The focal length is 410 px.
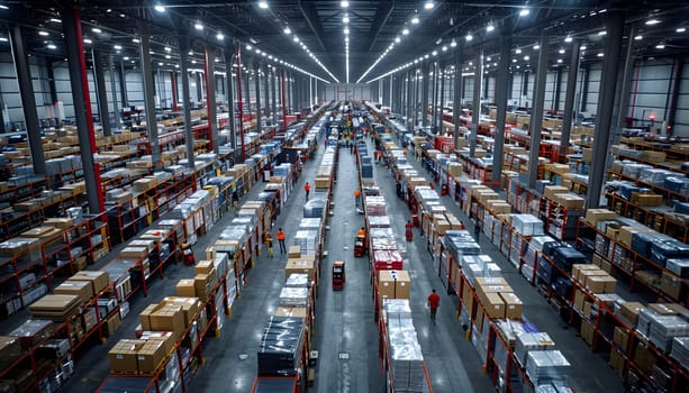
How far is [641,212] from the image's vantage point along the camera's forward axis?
57.2ft

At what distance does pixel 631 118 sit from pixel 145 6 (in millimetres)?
37981

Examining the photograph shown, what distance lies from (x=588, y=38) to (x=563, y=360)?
23377 millimetres

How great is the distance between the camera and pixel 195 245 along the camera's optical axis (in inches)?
700

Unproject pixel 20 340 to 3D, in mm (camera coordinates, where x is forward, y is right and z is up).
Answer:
(8719, -6809, -3038)

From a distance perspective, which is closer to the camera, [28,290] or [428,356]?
[428,356]

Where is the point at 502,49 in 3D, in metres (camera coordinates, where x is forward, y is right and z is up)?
(22.06, 8.43, 7.81)

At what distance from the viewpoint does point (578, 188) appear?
2116cm

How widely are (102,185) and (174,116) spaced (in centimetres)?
3483

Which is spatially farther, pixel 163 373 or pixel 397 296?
pixel 397 296

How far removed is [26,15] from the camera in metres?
18.0

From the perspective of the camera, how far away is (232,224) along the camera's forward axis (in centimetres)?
1557

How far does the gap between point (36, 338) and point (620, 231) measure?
16.6 metres

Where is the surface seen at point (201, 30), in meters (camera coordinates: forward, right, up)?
(26.56, -9.15, 10.62)

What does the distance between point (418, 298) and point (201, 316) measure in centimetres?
667

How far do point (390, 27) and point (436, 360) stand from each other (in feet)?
77.7

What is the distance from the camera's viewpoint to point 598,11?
1516 centimetres

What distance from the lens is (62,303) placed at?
31.9ft

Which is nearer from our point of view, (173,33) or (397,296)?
(397,296)

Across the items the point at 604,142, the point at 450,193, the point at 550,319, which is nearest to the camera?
the point at 550,319

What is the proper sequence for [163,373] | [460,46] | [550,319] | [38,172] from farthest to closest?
[460,46]
[38,172]
[550,319]
[163,373]

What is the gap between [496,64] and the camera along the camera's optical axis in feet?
167

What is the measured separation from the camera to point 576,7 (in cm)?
1502
